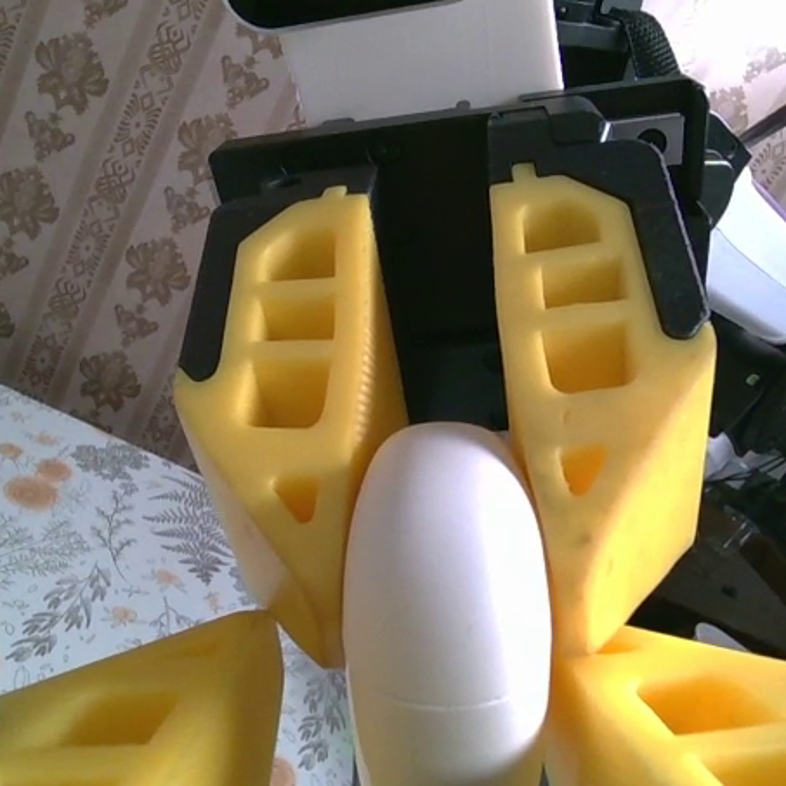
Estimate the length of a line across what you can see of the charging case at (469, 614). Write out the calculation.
True span ≈ 2.0 cm
Endpoints: (344, 614), (550, 614)
Span in the image = 550 − 344 = 206 px
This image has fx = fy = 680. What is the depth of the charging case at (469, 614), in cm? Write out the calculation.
Depth = focal length × true span ÷ span in the image = 680 × 2.0 ÷ 206 = 6.6 cm
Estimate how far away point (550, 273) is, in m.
0.090
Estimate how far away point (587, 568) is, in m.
0.068
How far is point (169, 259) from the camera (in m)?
0.688
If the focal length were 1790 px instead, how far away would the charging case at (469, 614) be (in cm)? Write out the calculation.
Depth = focal length × true span ÷ span in the image = 1790 × 2.0 ÷ 206 = 17.4 cm
